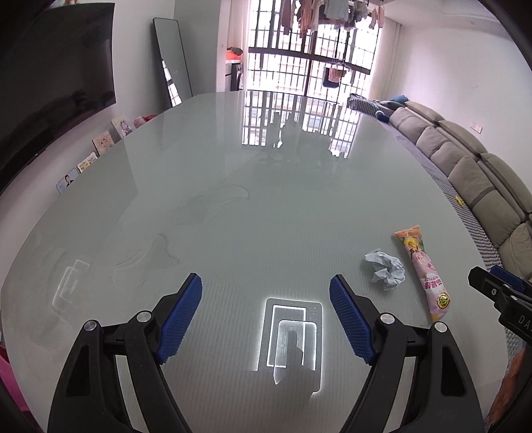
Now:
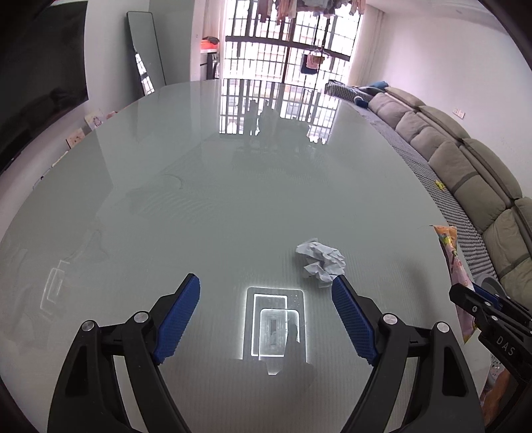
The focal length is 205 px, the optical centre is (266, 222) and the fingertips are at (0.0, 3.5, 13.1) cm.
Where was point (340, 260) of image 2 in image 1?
[400, 267]
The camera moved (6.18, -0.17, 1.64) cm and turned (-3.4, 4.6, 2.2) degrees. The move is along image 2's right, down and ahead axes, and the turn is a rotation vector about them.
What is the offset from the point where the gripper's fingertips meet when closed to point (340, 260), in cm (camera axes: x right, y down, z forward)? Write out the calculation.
In image 1: (400, 267)
Lens distortion: too large to triangulate
Depth by eye ~ 16.7 cm
Right of the camera ~ 6.4 cm
Down from the camera ~ 3.3 cm
From the fingertips = (right, down, depth) - fingertips = (6.4, 3.3, 16.7) - (0.0, 3.5, 13.1) = (6.4, -0.2, 3.6) cm
Between the fingers? no
